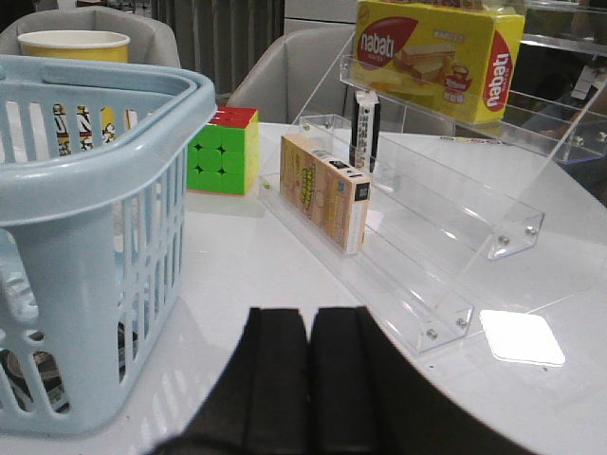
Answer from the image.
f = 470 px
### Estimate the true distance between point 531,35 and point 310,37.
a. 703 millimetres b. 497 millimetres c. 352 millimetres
a.

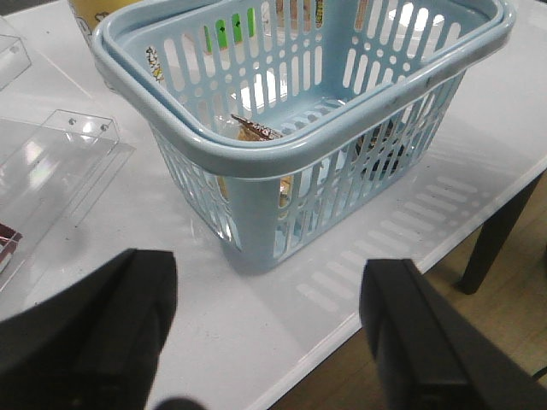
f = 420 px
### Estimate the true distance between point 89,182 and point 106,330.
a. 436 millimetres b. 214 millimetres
a.

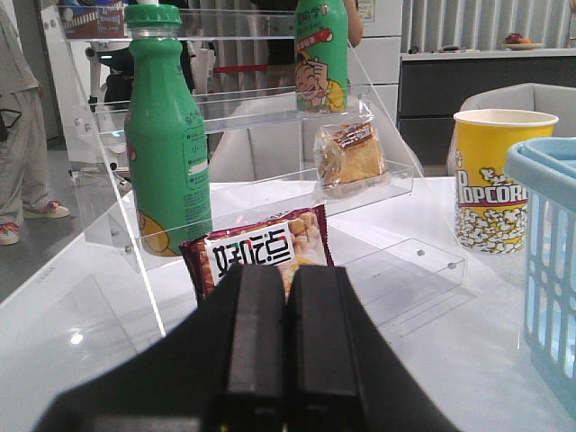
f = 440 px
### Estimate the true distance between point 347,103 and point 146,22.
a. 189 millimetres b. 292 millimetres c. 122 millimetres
b.

